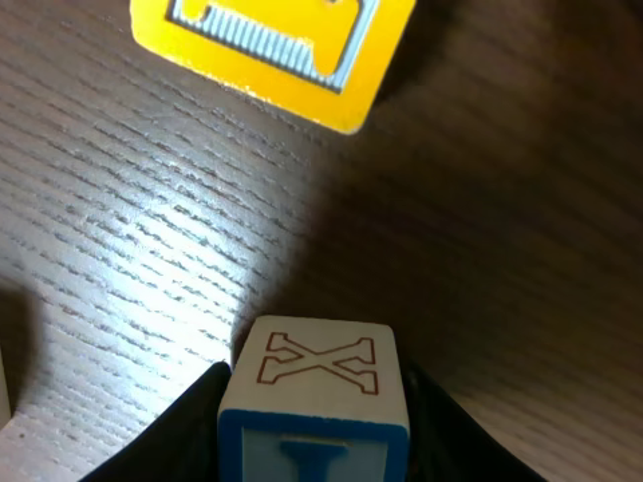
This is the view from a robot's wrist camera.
Tell me the distance from the viewpoint to the desk @ column 512, row 201. [metres]
Answer:
0.084 m.
i need the depth for the spot at pixel column 263, row 64
[metres]
Answer:
0.051 m.
What depth would a depth sensor at the camera report for the spot at pixel column 418, row 226, in metres?
Answer:
0.087 m.
is the spot at pixel column 177, row 150 closer than 0.12 m to the camera
Answer yes or no.
Answer:
Yes.
What's the 3D distance the spot at pixel column 382, row 214 to the desk @ column 512, row 201, in metres?
Answer:
0.025 m.
Distance between the spot at pixel column 177, row 150 and the spot at pixel column 418, row 226 please
[metres]
Answer:
0.050 m.
